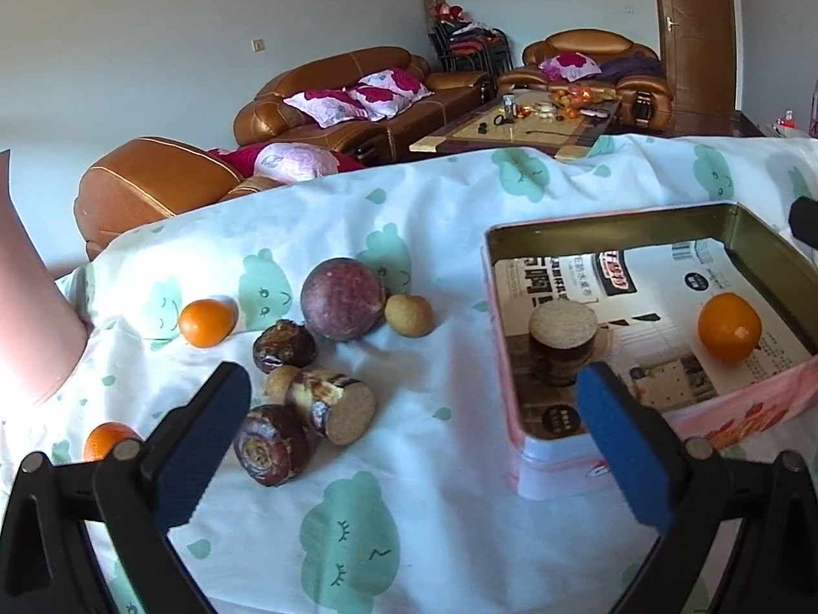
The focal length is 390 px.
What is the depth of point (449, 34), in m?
3.700
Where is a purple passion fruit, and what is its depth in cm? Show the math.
Pixel: (343, 299)
Edge pixels: (301, 290), (383, 309)
Size in the image = √((383 - 301)² + (309 - 290)²) = 84 px
Real size ≈ 5.0 cm
Depth = focal length × real size / size in the image = 390 × 5.0 / 84 = 23.2 cm
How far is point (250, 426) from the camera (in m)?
0.158
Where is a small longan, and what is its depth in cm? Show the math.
Pixel: (409, 314)
Edge pixels: (384, 316), (434, 316)
Size in the image = 434 - 384 = 50 px
Real size ≈ 2.9 cm
Depth = focal length × real size / size in the image = 390 × 2.9 / 50 = 22.6 cm
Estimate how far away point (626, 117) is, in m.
2.770
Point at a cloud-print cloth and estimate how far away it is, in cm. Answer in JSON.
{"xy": [423, 521], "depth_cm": 13.4}
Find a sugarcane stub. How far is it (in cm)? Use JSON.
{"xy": [563, 343], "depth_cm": 16.9}
